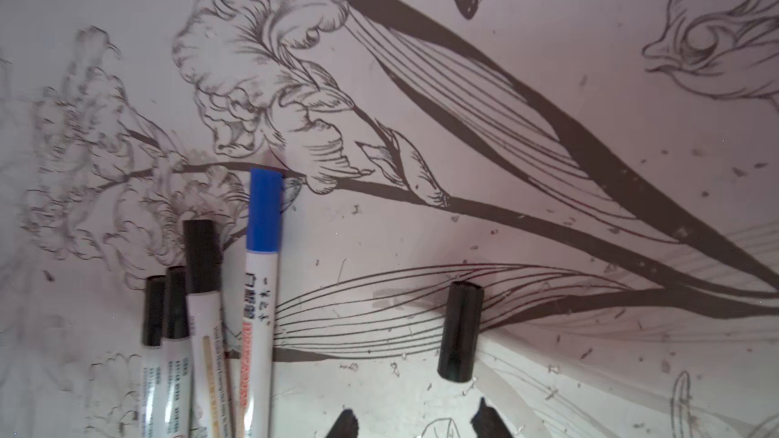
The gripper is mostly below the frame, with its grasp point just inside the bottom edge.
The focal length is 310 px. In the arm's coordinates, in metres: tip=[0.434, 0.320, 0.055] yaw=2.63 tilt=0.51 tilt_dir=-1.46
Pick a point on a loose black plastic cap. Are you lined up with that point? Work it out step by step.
Loose black plastic cap: pixel (459, 332)
Where the gripper would land: (441, 372)
Offset right in the picture: about 0.010 m
Offset up in the picture: about 0.021 m
Picture right, in the arm's axes = (cos(yaw), sin(yaw)) = (cos(2.63), sin(2.63)) = (-0.872, 0.490)
Picture up, in the arm's axes = (-sin(yaw), cos(yaw)) = (-0.490, -0.872)
Move = offset right * picture right + offset up * picture up = 0.010 * (-0.872, 0.490) + 0.021 * (-0.490, -0.872) = (-0.019, -0.013) m
Target = tip + move = (0.434, 0.320) + (-0.019, -0.013) = (0.415, 0.307) m
Length of the move = sqrt((-0.019)^2 + (-0.013)^2) = 0.023 m
Lined up (within 0.02 m)? 0.023 >= 0.02, so no
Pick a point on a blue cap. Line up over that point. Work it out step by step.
Blue cap: pixel (266, 211)
Where the gripper would land: (441, 372)
Offset right in the picture: about -0.077 m
Offset up in the picture: about 0.065 m
Picture right, in the arm's axes = (cos(yaw), sin(yaw)) = (cos(2.63), sin(2.63)) = (-0.872, 0.490)
Picture up, in the arm's axes = (-sin(yaw), cos(yaw)) = (-0.490, -0.872)
Move = offset right * picture right + offset up * picture up = -0.077 * (-0.872, 0.490) + 0.065 * (-0.490, -0.872) = (0.035, -0.094) m
Target = tip + move = (0.434, 0.320) + (0.035, -0.094) = (0.469, 0.226) m
Length of the move = sqrt(0.035^2 + (-0.094)^2) = 0.100 m
Lined up already (within 0.02 m)? 0.100 >= 0.02, so no
